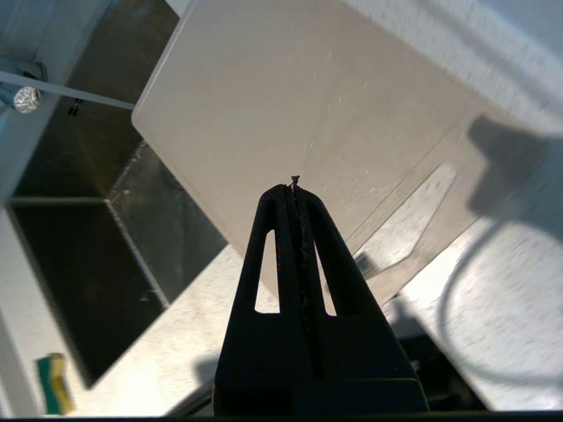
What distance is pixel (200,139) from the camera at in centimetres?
~43.1cm

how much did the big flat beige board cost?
i can't tell its price from the photo.

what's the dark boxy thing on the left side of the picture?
it looks like a sink basin.

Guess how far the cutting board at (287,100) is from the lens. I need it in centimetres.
~37.1cm

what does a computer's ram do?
holds data in use temporarily

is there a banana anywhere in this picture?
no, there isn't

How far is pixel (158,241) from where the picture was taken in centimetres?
~79.8cm

